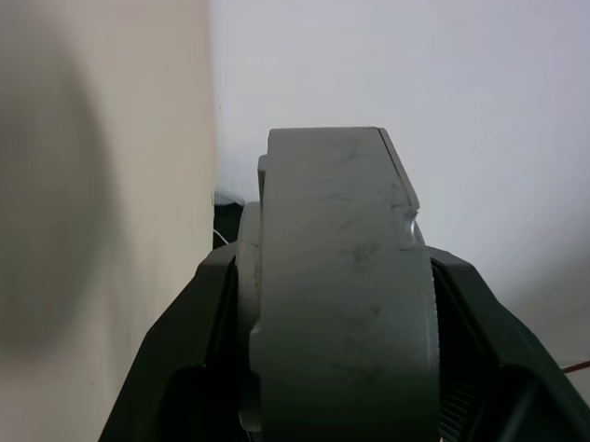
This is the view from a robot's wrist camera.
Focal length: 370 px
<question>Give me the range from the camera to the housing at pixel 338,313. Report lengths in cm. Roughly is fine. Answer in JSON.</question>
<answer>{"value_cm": 6}</answer>
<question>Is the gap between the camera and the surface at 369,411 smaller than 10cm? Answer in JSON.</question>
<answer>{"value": true}</answer>
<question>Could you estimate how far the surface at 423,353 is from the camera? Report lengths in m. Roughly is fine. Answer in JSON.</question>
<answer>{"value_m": 0.06}</answer>
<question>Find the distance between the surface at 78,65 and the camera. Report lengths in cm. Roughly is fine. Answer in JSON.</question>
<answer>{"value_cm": 13}</answer>
